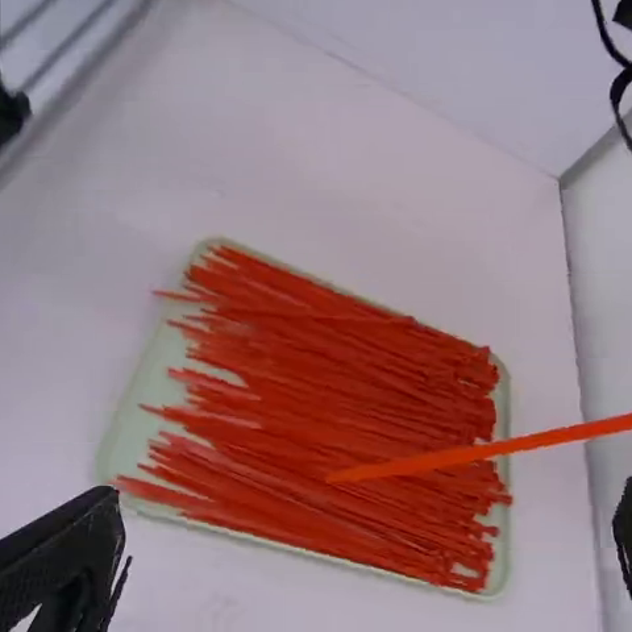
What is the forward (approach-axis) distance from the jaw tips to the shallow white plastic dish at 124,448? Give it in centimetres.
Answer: 23.9 cm
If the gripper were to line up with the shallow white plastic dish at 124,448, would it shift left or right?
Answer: Left
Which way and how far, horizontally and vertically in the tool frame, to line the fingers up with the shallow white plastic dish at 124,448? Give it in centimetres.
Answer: Left: 18.9 cm / down: 18.5 cm
